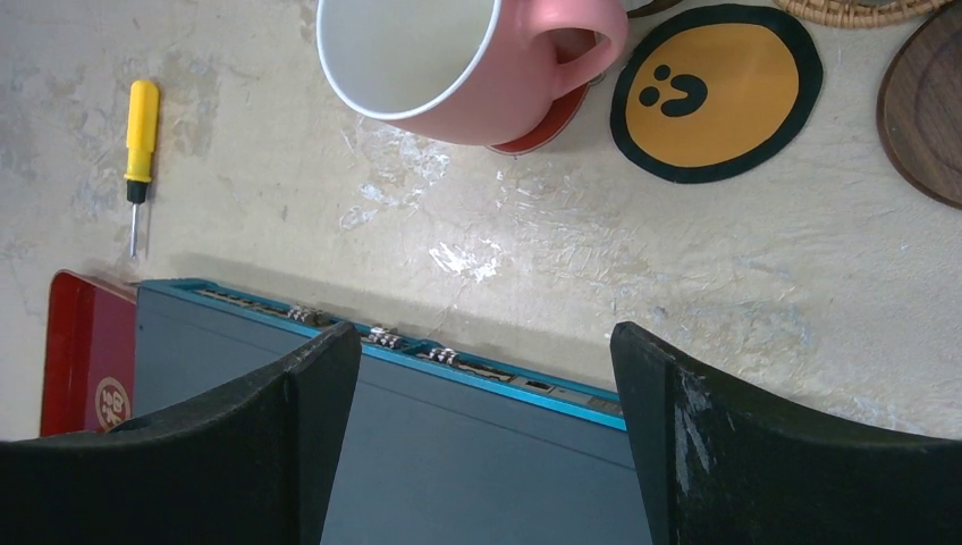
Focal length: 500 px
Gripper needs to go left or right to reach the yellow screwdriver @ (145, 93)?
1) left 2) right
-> 1) left
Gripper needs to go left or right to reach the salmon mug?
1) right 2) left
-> 2) left
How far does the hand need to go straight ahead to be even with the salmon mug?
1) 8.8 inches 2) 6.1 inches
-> 2) 6.1 inches
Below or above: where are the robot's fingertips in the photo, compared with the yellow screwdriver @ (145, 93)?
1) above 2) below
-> 2) below
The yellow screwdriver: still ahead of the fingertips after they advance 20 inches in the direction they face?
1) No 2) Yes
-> 1) No
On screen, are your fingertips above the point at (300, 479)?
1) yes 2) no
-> 1) yes
